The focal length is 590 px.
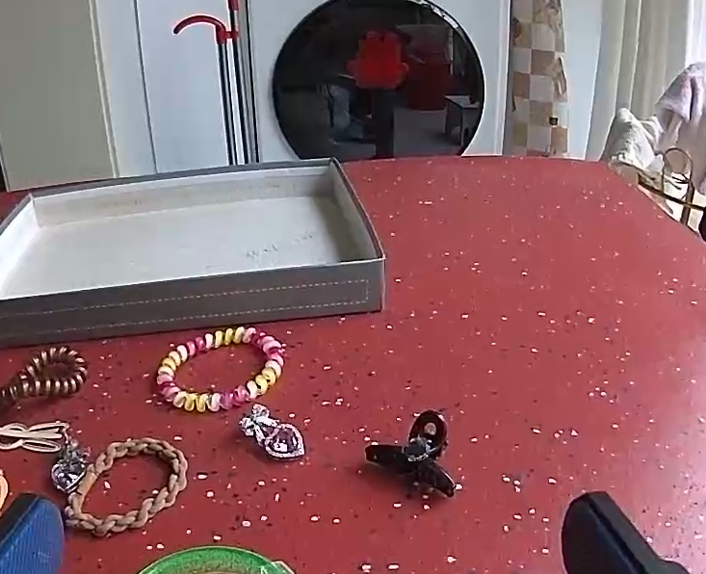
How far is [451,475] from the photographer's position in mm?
255

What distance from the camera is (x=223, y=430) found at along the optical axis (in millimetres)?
279

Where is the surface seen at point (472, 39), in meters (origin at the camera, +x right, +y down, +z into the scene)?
(0.284, -0.580, 1.283)

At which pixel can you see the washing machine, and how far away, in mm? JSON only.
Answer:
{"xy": [374, 50], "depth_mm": 1284}

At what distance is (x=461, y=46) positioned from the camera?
1.29 m

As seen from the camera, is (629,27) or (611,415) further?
(629,27)

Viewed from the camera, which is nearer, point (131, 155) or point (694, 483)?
point (694, 483)

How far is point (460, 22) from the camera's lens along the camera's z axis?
1.26 metres

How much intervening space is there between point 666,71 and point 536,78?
1.279 ft

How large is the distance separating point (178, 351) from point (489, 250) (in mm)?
249

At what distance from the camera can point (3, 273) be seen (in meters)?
0.41

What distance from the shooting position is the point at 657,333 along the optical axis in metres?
0.35

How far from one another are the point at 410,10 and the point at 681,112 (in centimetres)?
66.2

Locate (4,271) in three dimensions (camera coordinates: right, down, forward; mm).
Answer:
(-277, -17, 416)

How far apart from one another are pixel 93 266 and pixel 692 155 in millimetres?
896

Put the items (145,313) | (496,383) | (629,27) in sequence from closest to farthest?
(496,383) < (145,313) < (629,27)

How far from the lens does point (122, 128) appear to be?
3.785 feet

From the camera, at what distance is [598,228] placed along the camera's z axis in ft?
1.61
